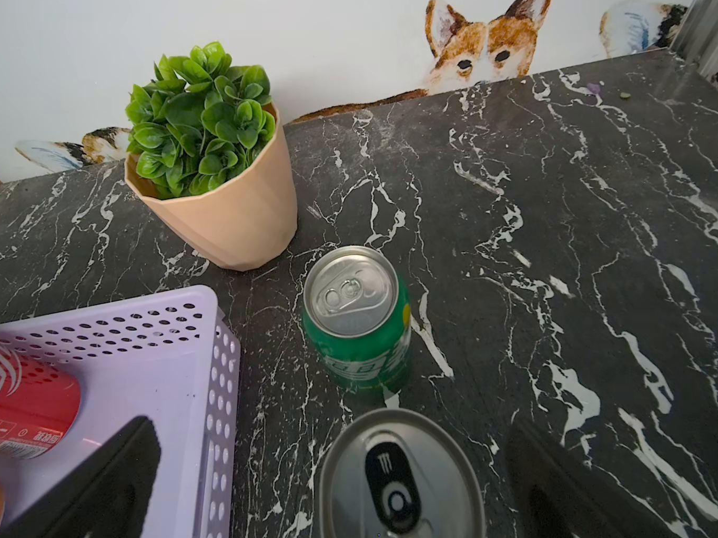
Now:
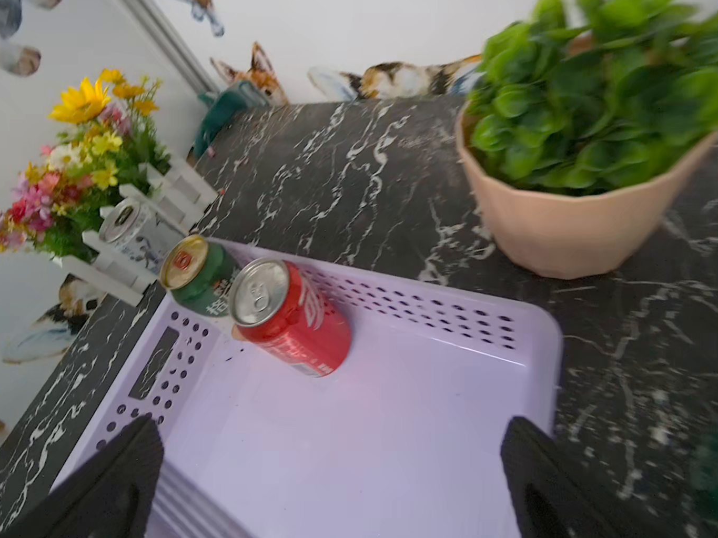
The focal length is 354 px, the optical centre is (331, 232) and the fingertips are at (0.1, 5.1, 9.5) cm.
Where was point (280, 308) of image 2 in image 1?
out of view
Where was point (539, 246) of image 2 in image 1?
[215, 244]
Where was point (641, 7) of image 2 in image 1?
[202, 63]
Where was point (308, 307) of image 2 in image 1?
out of view
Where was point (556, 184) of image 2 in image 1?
[198, 191]
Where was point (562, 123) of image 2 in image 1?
[181, 145]
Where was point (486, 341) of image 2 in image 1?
[185, 339]
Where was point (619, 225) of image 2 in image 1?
[244, 211]
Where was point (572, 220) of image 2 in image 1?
[212, 215]
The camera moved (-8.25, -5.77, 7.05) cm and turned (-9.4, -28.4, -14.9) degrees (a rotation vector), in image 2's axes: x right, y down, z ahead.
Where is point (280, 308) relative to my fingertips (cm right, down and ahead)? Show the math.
Same point in image 1: out of view, so can't triangulate
Depth by eye: about 25.4 cm
Right of the camera: about -3.7 cm
Down from the camera: about 5.1 cm
From the fingertips = (right, down, depth) - fingertips = (-3.7, 5.1, 25.4) - (0.1, 5.1, 9.5) = (-3.8, 0.0, 15.9) cm
Is that point where the fingertips would close? no
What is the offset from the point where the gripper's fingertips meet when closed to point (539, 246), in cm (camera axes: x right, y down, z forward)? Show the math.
Same point in image 1: (215, 244)
Lens distortion: small
Without the rotation = (215, 244) rotated by (9.4, 28.4, 14.9) degrees = (402, 179)
Parallax in x = 402 - 539 = -137 px
Pixels from centre = 402 - 331 = 71 px
Depth = (focal length * move right - pixels from centre * move ahead) / parallax = (354 * (-8.25) - 71 * 7.05) / (-137) = (-2920.5 - 500.55) / (-137) = -3421.05 / (-137) = 25.0 cm
Right of the camera = (x - centre x) * depth / focal length = (539 - 331) * 25.0 / 354 = 14.7 cm
Down from the camera = (y - centre y) * depth / focal length = (246 - 232) * 25.0 / 354 = 1.0 cm
From the fingertips = (right, down, depth) - fingertips = (14.7, 1.0, 25.0) - (0.1, 5.1, 9.5) = (14.6, -4.1, 15.5) cm
Is that point where the fingertips would close? no
